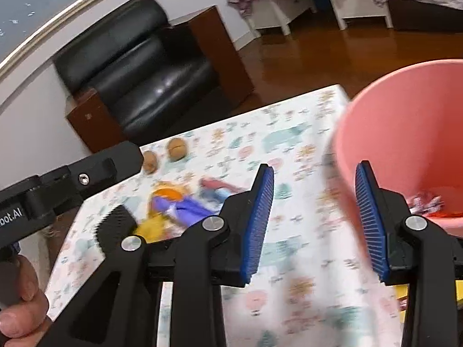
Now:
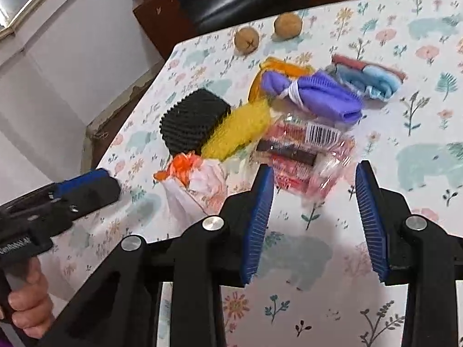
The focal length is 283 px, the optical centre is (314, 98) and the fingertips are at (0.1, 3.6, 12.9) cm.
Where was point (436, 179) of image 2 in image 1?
[267, 268]
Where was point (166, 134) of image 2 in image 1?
[101, 242]
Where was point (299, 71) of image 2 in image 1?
[177, 194]
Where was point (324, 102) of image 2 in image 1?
[191, 218]
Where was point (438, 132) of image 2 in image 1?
[271, 233]
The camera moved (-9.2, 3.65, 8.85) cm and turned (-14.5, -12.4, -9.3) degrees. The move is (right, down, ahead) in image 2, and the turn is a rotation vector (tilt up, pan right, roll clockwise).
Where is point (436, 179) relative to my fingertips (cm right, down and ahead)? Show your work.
Match in image 1: (267, 268)
Lens distortion: too large to triangulate
Depth ~ 17.0 cm
Right of the camera ~ 8.2 cm
Down from the camera ~ 5.4 cm
Offset = (right, down, depth) - fingertips = (8.2, 5.4, 17.0) - (0.1, 3.6, 12.9) = (8.1, 1.8, 4.1) cm
If I closed now, would that point be between the fingertips? no
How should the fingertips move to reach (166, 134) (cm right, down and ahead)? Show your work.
Match in image 1: (101, 242)
Lens distortion: too large to triangulate
Depth ~ 28.2 cm
Right of the camera ~ -16.5 cm
Down from the camera ~ 4.1 cm
Offset = (right, down, depth) - fingertips = (-16.5, 4.1, 28.2) - (0.1, 3.6, 12.9) = (-16.6, 0.5, 15.3) cm
If I closed now, would that point be between the fingertips? no
